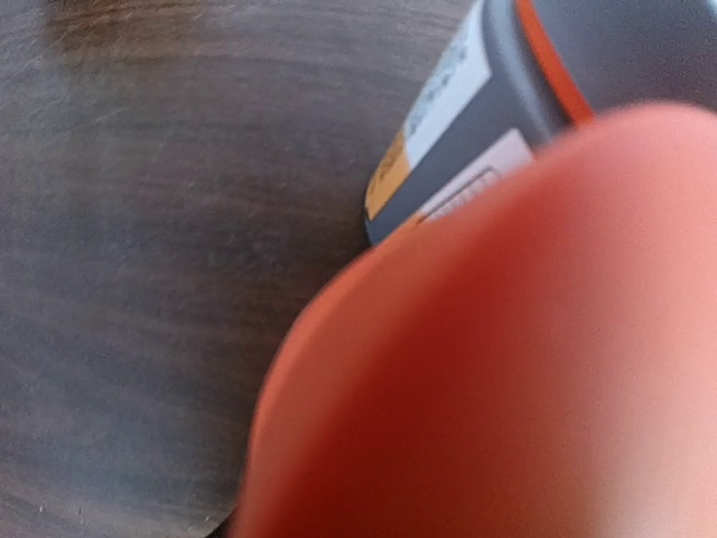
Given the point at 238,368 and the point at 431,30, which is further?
the point at 431,30

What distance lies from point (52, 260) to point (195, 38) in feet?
0.317

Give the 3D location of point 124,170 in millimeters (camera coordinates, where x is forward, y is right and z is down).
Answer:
(106, -82, -37)

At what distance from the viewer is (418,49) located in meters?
0.128

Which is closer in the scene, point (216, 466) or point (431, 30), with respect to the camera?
point (216, 466)

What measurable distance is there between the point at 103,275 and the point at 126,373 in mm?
33

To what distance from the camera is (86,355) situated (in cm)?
9.8

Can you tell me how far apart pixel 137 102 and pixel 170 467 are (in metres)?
0.126

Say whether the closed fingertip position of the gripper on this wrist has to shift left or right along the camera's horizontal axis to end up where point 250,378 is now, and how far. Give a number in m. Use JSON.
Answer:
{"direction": "left", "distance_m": 0.037}

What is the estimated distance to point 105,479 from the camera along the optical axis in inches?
3.74

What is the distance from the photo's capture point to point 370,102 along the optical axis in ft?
0.402

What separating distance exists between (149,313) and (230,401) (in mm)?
37

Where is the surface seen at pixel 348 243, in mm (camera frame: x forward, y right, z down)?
(117, -6, -11)

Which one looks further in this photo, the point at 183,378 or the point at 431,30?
the point at 431,30

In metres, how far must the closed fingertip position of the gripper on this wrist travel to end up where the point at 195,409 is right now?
0.057

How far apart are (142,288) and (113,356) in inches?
0.97

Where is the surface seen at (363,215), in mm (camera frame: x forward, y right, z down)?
(118, -2, -20)

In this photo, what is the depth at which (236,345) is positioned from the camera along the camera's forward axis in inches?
4.26

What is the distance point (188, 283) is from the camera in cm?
10.7

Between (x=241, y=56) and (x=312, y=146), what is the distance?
4.7cm

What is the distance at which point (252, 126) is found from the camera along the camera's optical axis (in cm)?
11.5

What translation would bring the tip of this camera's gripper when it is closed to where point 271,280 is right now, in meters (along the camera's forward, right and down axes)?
(0.019, -0.030, -0.053)

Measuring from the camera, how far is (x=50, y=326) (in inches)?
3.79

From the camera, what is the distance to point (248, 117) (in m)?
0.115
